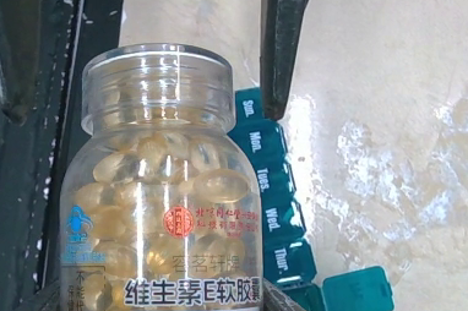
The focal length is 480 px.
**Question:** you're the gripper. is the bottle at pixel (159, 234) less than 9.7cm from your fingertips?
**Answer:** yes

